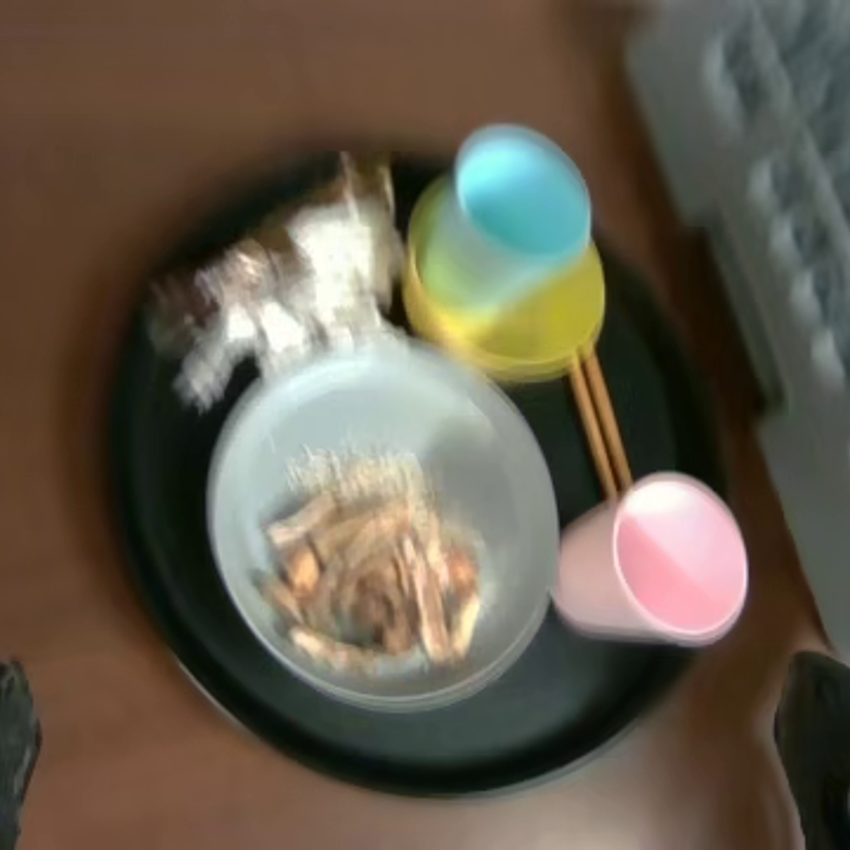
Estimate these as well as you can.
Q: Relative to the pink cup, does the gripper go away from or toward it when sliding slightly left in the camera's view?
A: away from
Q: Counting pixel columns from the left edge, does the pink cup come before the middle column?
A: no
